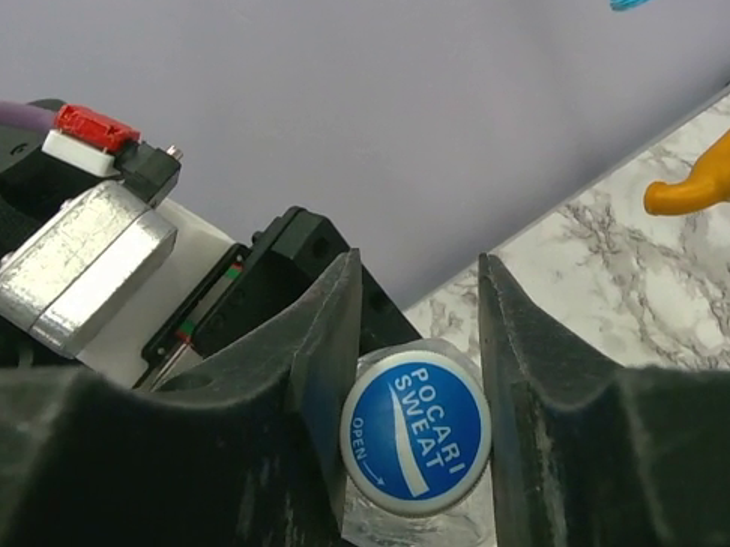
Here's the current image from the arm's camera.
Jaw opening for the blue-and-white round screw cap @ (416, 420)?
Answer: 2.8 centimetres
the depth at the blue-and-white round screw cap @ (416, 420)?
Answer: 10.9 centimetres
